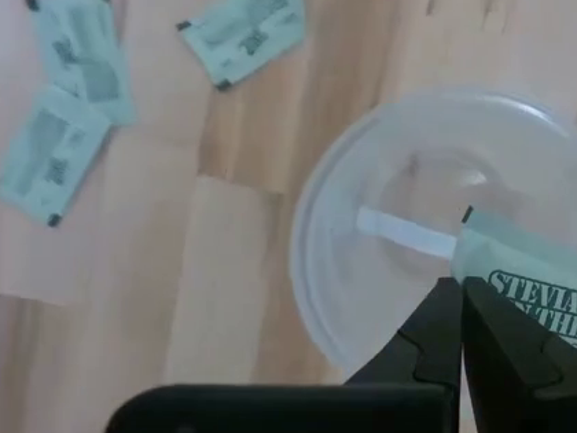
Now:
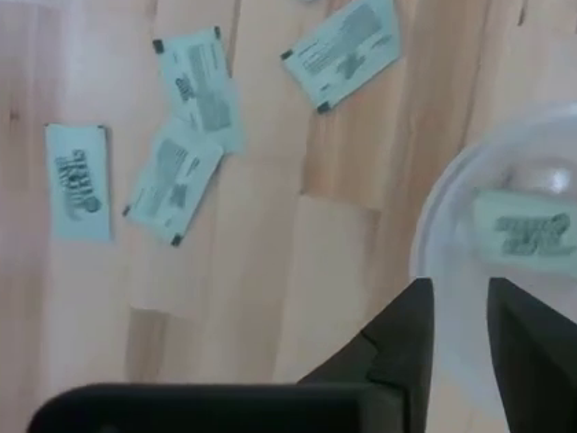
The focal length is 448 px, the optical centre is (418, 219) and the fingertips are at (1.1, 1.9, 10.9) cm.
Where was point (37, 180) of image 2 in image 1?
out of view
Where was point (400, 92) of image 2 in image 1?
[305, 73]
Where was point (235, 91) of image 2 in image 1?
[125, 61]
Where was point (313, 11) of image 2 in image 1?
out of view
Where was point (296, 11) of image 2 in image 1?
out of view
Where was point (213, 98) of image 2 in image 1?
[99, 66]
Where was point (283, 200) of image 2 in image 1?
[179, 180]
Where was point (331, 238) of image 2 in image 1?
[231, 222]
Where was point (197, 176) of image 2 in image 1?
[79, 151]
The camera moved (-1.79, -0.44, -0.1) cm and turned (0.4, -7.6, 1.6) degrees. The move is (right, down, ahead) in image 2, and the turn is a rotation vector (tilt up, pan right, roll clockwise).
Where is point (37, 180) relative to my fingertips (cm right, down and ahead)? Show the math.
Same point in image 1: out of view, so can't triangulate
Depth by eye ≈ 24.4 cm
Right of the camera ≈ -21.0 cm
Down from the camera ≈ -2.2 cm
From the fingertips = (right, down, depth) - fingertips = (-21.0, -2.2, 24.4) - (1.1, 1.9, 10.9) = (-22.1, -4.1, 13.5) cm
Between the fingers? no
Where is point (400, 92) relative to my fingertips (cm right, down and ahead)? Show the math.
Same point in image 1: (305, 73)
Lens distortion: small
Without the rotation = (305, 73) rotated by (-0.4, 7.6, -1.6) degrees = (363, 82)
Parallax in x = 363 - 400 = -37 px
Pixels from centre = 363 - 418 = -55 px
Depth = (focal length * move right - pixels from centre * move ahead) / parallax = (448 * (-1.79) - (-55) * (-0.1)) / (-37) = (-801.92 - 5.5) / (-37) = -807.42 / (-37) = 21.8 cm
Right of the camera = (x - centre x) * depth / focal length = (400 - 418) * 21.8 / 448 = -0.9 cm
Down from the camera = (y - centre y) * depth / focal length = (92 - 219) * 21.8 / 448 = -6.2 cm
From the fingertips = (right, down, depth) - fingertips = (-0.9, -6.2, 21.8) - (1.1, 1.9, 10.9) = (-2.0, -8.1, 10.9) cm
Between the fingers? no
